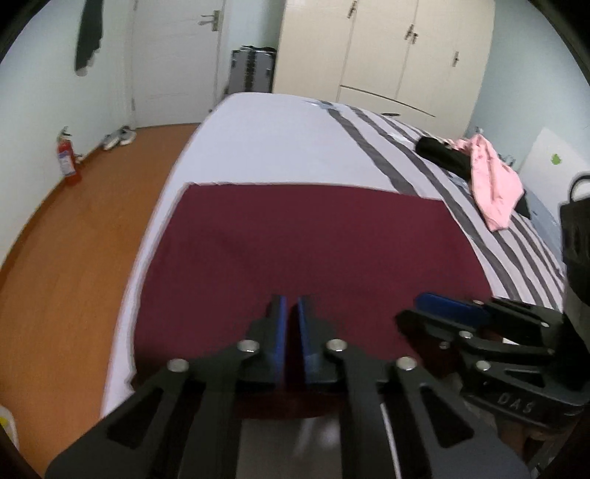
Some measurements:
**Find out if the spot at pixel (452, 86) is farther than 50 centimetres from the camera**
yes

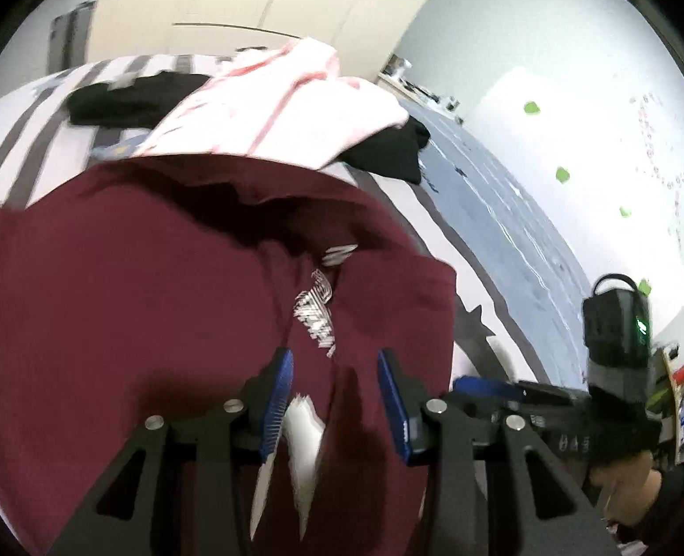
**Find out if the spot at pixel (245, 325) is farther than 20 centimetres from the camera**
no

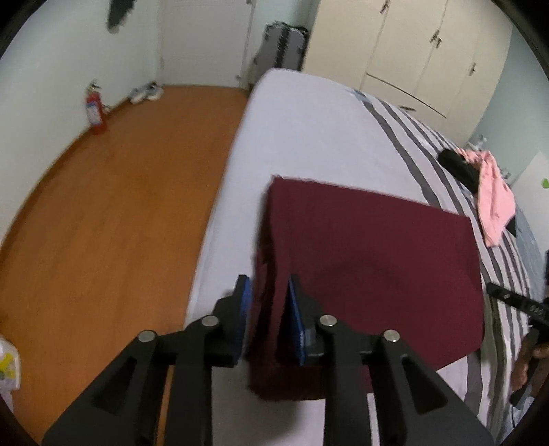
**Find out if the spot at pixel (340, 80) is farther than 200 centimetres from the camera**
no

